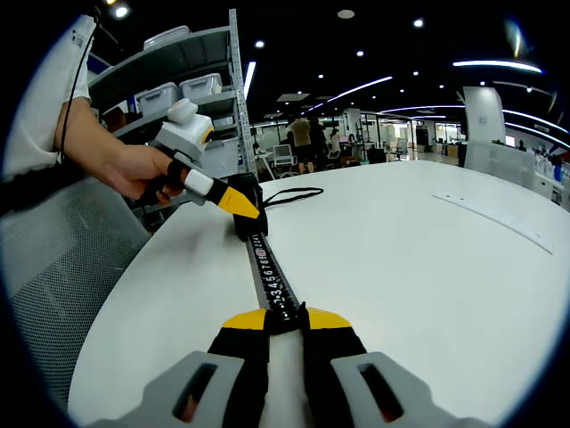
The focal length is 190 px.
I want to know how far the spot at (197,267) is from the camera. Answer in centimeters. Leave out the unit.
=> 20.2
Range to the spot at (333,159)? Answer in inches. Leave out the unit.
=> 171.8
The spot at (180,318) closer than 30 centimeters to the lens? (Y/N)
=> Y
